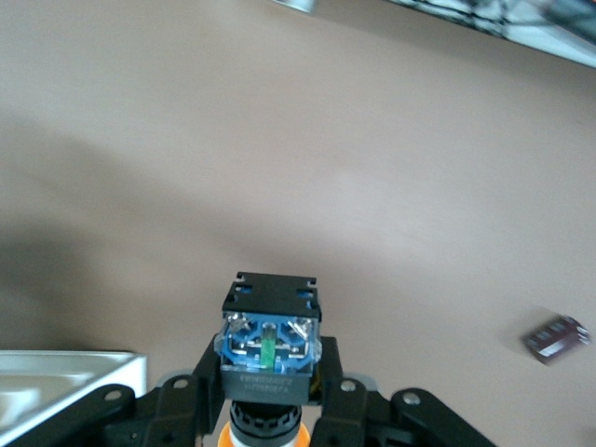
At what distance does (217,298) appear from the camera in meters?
0.44

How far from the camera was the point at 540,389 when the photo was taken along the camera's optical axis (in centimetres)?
39.2

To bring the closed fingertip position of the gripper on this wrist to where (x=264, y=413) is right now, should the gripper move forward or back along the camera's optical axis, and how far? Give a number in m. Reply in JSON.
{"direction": "back", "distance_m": 0.023}

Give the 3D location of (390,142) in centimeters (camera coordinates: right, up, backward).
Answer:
(10.4, 9.5, -41.6)

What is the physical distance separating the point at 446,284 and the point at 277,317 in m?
0.32

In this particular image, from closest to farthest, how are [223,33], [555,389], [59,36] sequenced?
[555,389] → [223,33] → [59,36]

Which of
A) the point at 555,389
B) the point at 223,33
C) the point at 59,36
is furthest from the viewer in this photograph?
the point at 59,36

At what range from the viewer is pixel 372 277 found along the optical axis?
0.42 meters

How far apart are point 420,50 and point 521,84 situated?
0.384ft

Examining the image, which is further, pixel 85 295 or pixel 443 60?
pixel 85 295

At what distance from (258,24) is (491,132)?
0.998 ft

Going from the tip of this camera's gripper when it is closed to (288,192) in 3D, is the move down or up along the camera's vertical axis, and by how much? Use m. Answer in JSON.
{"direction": "up", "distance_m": 0.099}

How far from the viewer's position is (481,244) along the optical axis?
1.318 feet

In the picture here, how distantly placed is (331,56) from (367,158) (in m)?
0.13

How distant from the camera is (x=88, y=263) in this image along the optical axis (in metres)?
0.47

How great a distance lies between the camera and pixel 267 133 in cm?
43.6

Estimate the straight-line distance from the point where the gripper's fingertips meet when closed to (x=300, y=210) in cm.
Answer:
27.7

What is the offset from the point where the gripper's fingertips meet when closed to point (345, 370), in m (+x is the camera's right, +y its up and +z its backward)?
(0.064, -0.110, -0.257)

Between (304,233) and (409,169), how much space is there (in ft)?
0.46

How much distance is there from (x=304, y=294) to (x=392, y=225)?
28.2cm

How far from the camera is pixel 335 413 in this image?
0.334 ft

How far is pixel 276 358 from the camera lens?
0.437ft

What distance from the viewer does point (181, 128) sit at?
1.480 feet

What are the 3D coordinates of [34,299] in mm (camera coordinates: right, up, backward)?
(-354, -99, -475)

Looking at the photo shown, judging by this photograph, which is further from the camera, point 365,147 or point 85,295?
point 85,295

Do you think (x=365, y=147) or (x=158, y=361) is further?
(x=158, y=361)

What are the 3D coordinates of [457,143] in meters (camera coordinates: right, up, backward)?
(0.178, 0.092, -0.406)
